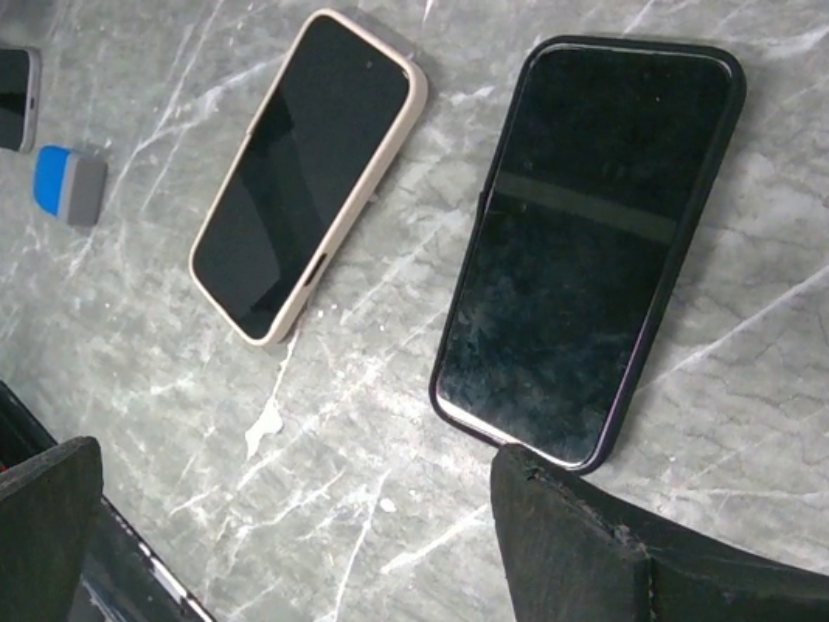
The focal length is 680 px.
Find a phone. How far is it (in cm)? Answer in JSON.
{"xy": [623, 115], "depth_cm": 22.9}
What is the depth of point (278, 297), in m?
0.330
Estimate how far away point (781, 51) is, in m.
0.210
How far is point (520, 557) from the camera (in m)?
0.124
